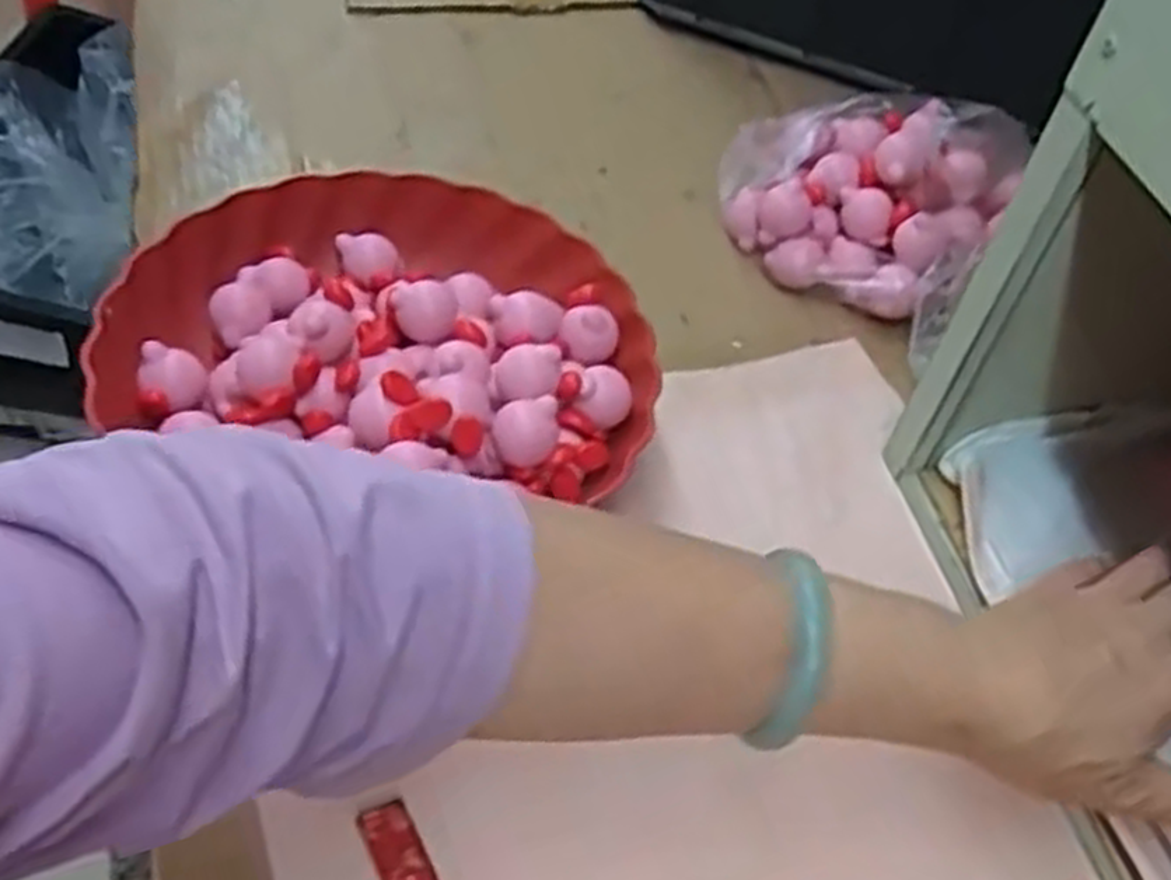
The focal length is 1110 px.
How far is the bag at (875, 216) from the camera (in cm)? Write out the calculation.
Endpoints: (738, 131), (982, 255)
Real span ≈ 15.3 cm
Span in pixels = √((982 - 738)² + (255 - 131)²) = 274 px
Depth = focal length × real span / span in pixels = 1110 × 15.3 / 274 = 62.0 cm
